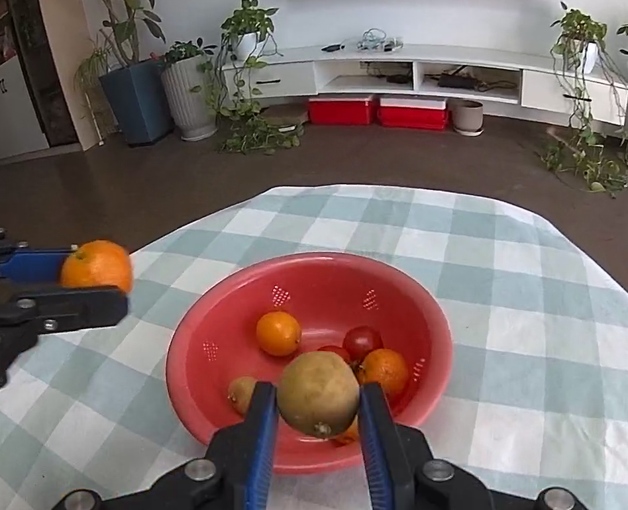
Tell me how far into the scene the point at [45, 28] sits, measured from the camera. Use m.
2.12 meters

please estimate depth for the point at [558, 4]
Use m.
1.45 meters

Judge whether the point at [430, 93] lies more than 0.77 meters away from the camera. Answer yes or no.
yes

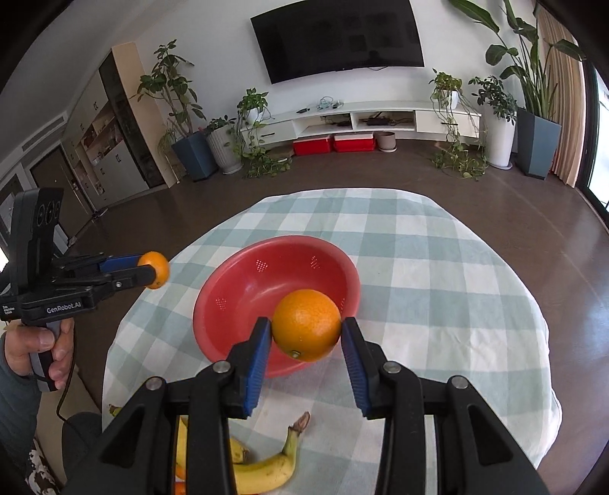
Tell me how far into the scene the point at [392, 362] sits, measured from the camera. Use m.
0.08 meters

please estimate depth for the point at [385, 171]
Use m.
1.50 meters

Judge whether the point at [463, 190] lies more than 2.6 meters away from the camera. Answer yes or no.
no

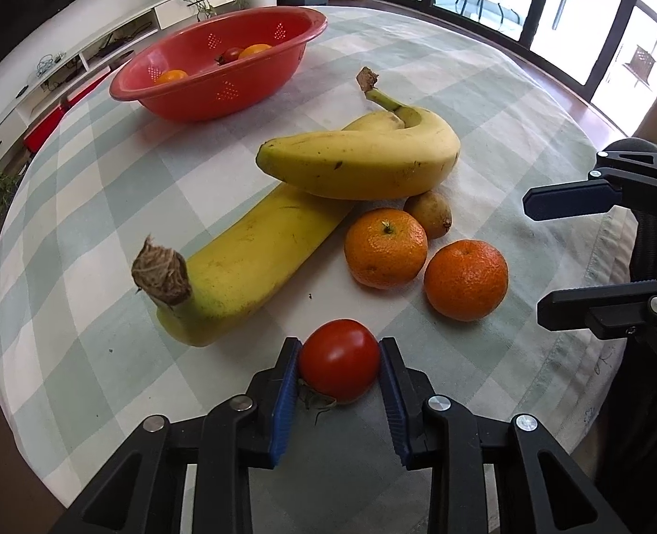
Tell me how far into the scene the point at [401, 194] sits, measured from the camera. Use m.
0.13 meters

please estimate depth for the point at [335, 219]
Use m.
0.14 meters

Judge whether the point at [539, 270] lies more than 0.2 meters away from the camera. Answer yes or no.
no

